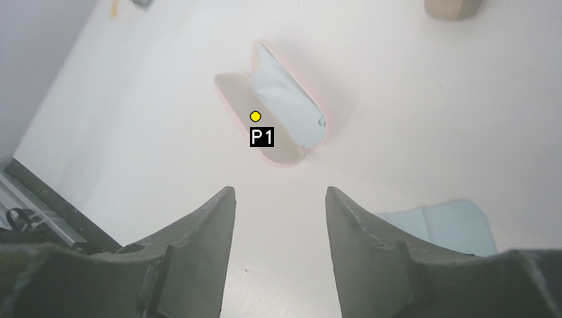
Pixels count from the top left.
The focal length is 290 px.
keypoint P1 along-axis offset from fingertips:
0.173 m
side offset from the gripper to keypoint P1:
0.030 m to the left
